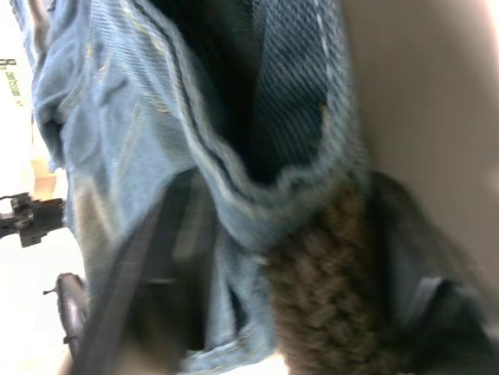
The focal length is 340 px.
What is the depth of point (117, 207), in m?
0.20
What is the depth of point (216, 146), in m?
0.07
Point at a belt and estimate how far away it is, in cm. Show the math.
Pixel: (325, 305)
Edges: (272, 304), (375, 276)
Size in the image = √((375 - 272)² + (304 - 276)²) = 107 px
Actual size ≈ 2.1 cm
Depth = focal length × actual size / size in the image = 340 × 2.1 / 107 = 6.7 cm
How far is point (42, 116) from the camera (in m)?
0.24
